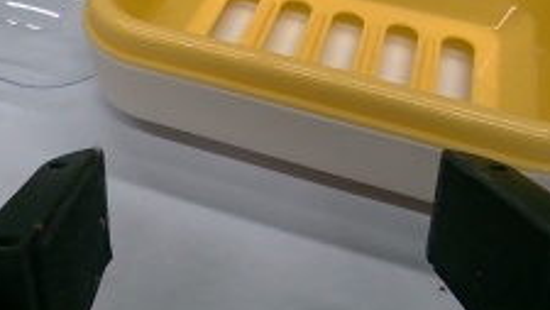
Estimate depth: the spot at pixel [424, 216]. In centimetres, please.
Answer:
about 14.2 cm
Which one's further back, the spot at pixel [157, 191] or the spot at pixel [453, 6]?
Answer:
the spot at pixel [453, 6]
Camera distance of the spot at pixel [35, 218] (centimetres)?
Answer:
about 6.8 cm
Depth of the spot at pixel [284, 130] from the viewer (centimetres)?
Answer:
about 12.7 cm
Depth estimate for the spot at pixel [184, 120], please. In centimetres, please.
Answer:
about 13.6 cm
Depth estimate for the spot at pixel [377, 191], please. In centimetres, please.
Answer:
about 14.5 cm
